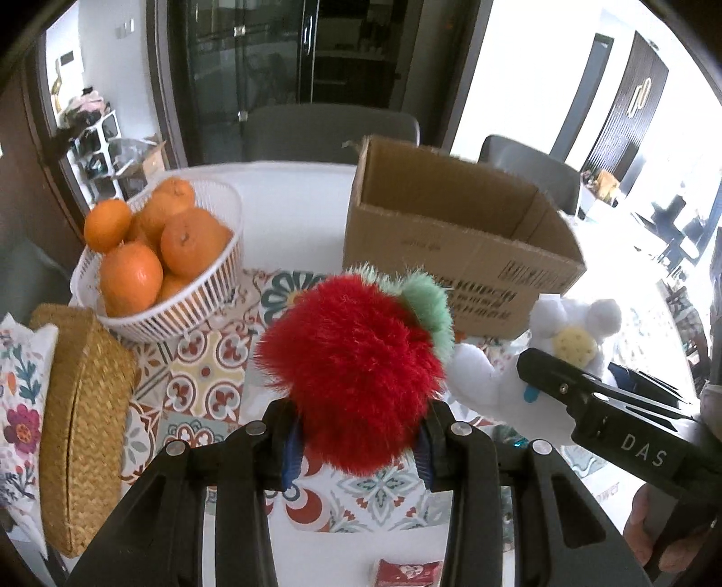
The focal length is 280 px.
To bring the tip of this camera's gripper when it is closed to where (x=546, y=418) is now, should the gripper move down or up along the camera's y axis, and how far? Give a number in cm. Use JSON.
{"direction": "down", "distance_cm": 2.7}

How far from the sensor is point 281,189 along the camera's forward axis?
45.1cm

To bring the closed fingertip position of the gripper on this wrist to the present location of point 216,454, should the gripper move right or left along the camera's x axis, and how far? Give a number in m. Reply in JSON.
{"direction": "left", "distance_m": 0.042}

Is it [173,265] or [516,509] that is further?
[173,265]

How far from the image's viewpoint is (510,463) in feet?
0.206

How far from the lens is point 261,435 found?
0.239 ft

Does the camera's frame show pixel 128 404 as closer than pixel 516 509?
No

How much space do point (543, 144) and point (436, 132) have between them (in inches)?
24.84

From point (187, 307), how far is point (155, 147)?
1482mm

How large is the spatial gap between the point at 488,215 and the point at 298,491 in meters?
0.390

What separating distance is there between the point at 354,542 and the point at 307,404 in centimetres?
21.2

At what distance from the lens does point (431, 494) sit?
218 millimetres

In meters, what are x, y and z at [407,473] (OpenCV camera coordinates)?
(0.048, 0.160, 0.229)

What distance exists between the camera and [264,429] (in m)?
0.076

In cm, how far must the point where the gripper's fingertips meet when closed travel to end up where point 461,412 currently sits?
19.3

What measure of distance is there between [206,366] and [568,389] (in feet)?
1.022

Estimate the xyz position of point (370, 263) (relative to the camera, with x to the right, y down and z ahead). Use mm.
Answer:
(11, -37, 237)

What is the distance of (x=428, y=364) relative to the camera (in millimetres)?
90

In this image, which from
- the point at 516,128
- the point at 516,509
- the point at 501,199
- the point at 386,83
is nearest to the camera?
the point at 516,509

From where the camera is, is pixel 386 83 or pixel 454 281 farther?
pixel 386 83

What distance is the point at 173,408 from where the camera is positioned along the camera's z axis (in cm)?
23.3

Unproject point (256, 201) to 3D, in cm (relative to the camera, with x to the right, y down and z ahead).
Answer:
(-17.1, -17.9, 42.5)

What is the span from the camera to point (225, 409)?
0.799 ft

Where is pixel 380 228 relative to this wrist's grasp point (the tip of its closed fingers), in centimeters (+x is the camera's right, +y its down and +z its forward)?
(1.7, -9.4, 7.3)

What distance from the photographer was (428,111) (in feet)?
4.020

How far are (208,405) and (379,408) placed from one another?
0.783 feet

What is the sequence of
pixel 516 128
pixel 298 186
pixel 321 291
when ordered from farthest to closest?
pixel 516 128, pixel 298 186, pixel 321 291
